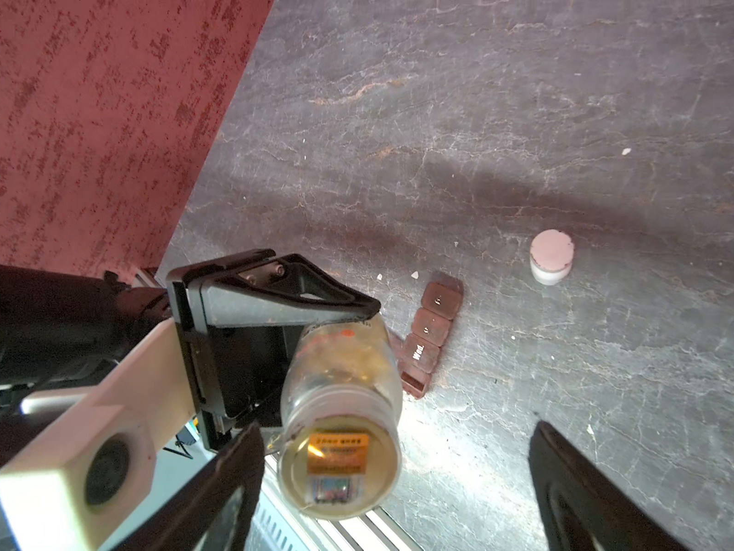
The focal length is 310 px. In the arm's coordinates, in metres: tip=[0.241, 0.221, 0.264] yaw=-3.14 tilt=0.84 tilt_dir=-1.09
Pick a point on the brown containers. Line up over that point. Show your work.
Brown containers: pixel (419, 354)
Spot straight below the gripper: (393, 442)
Error right in the picture ≈ -0.079 m, after correcting for the viewing angle (in raw pixels, the point is right of the landing spot)
Error up in the picture ≈ 0.025 m
Picture right, in the arm's axes = (cos(yaw), sin(yaw)) = (cos(-3.14), sin(-3.14)) = (-1.000, -0.002)
Picture up, in the arm's axes = (-sin(yaw), cos(yaw)) = (0.002, -1.000)
Move = error right × picture right + error up × picture up = -0.079 × (-1.000, -0.002) + 0.025 × (0.002, -1.000) = (0.079, -0.025) m
New position = tip + move = (0.241, 0.221) + (0.079, -0.025) = (0.320, 0.196) m
Length of the move = √(0.079² + (-0.025)²) = 0.083 m
Lined up to begin with (within 0.02 m)? 0.083 ≥ 0.02, so no
